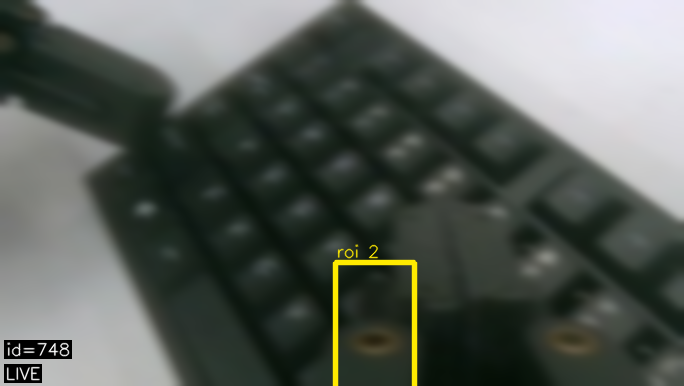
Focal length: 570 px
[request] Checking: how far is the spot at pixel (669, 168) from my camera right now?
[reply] around 16.9 cm
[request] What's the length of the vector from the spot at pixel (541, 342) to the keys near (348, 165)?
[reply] around 11.8 cm
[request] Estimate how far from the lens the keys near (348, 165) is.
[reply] around 17.8 cm
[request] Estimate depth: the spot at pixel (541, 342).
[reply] around 6.5 cm
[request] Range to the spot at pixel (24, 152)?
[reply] around 26.4 cm
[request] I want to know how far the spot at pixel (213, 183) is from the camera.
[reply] around 19.3 cm
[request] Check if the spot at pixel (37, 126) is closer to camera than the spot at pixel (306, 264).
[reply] no
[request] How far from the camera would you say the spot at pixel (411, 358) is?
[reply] around 6.2 cm
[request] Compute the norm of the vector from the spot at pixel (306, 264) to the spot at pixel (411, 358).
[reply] around 10.1 cm
